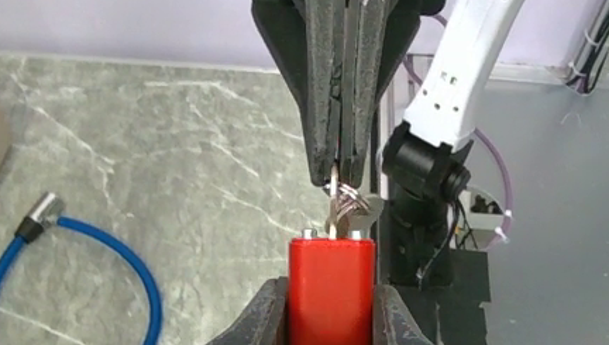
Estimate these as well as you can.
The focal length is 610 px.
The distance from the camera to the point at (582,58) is 84.6 centimeters.
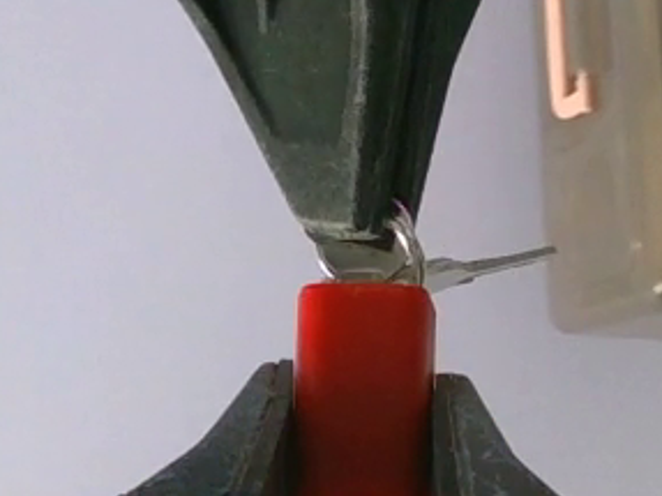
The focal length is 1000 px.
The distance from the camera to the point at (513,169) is 78.5 centimeters.
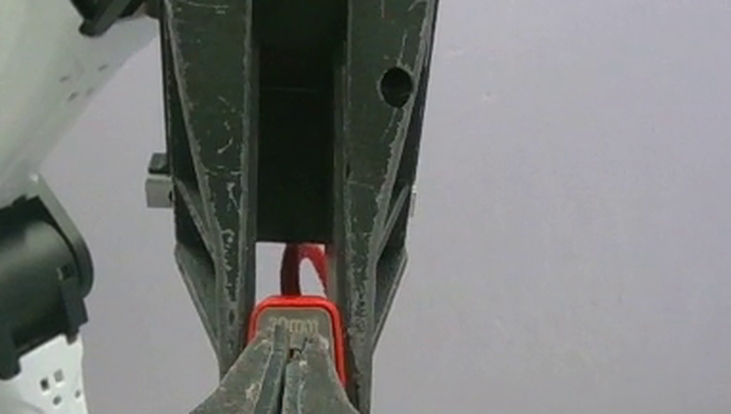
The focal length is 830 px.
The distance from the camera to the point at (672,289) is 88.6 centimeters.
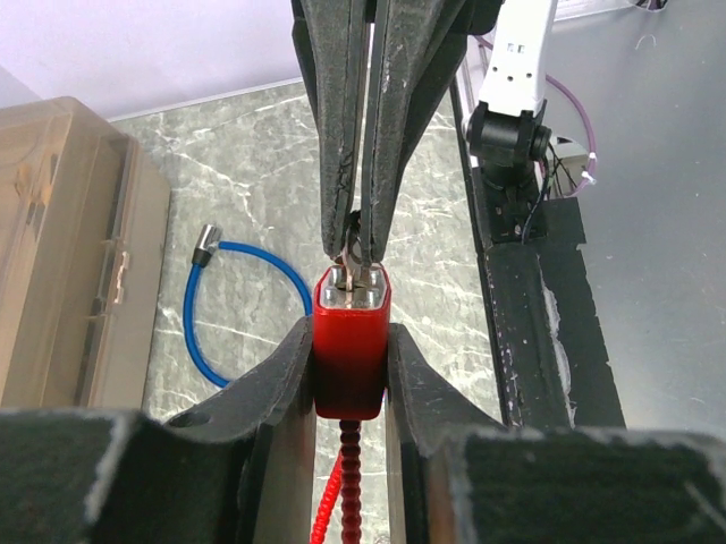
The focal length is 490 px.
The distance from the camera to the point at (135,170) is 67.4 centimeters.
